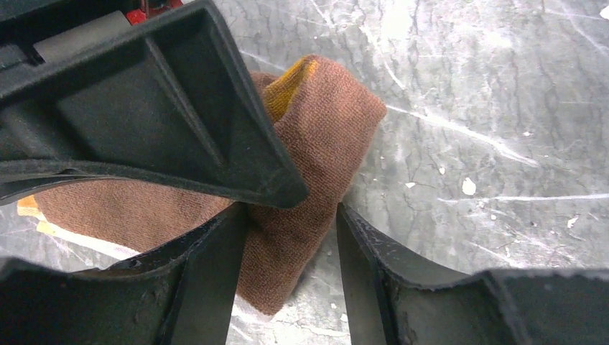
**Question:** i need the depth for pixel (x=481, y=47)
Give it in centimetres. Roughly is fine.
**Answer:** 16 cm

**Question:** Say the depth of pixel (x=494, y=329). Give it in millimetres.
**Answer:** 35 mm

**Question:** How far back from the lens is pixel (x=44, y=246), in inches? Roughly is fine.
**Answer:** 9 in

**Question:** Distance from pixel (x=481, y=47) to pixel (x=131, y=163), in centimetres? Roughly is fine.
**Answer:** 18 cm

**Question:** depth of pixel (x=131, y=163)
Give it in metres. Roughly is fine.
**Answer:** 0.09 m

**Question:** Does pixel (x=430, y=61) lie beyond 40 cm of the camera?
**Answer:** No

